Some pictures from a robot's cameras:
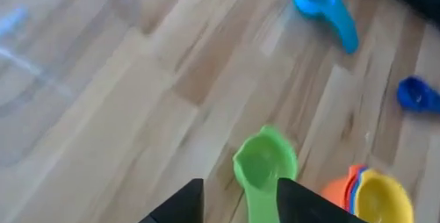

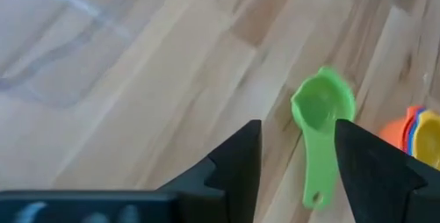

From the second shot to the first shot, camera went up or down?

up

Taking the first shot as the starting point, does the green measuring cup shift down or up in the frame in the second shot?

up

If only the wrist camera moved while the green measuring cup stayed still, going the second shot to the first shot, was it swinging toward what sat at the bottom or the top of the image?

the top

